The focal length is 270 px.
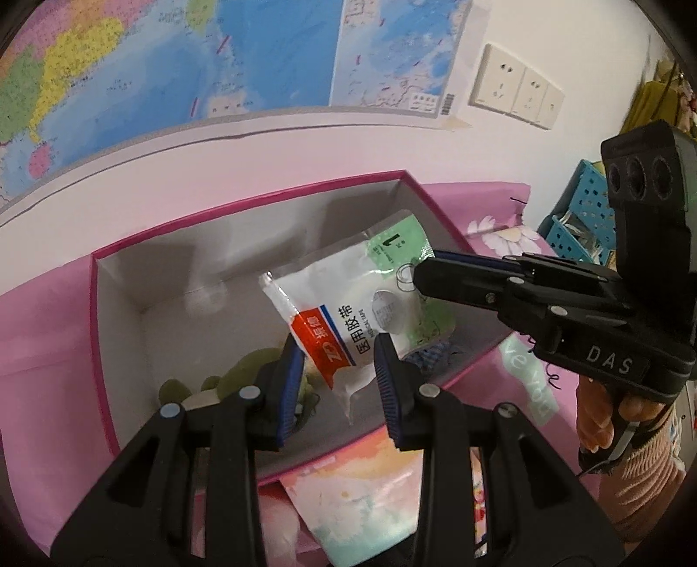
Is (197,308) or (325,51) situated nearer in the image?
(325,51)

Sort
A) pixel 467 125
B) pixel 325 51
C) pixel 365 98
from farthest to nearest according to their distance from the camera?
pixel 467 125 > pixel 365 98 > pixel 325 51

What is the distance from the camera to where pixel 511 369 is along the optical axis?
0.748ft

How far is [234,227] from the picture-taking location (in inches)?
7.52

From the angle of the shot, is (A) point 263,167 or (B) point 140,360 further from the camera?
(A) point 263,167

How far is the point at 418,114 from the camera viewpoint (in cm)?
23.3

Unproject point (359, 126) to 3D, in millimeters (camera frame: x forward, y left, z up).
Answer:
(230, -20, 144)

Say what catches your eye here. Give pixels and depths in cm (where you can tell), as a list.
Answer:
- pastel card [348, 501]: 11.7 cm
- open box [246, 205]: 18.2 cm
- olive-green plush [244, 374]: 15.3 cm
- pink flowered cloth [43, 332]
- large coloured map [174, 65]
- blue perforated basket [583, 205]

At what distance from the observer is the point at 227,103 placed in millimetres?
162

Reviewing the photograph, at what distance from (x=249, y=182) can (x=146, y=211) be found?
0.111 meters

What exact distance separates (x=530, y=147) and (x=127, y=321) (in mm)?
585

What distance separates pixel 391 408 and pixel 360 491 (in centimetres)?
9.5

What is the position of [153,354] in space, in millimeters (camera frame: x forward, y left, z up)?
(187, 161, -68)

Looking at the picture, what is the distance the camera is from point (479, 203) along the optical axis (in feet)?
1.179

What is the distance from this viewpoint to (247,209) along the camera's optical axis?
18.5 cm

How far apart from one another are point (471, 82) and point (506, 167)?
196 millimetres

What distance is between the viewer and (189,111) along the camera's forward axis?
153 millimetres

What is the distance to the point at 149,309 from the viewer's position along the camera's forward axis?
208mm
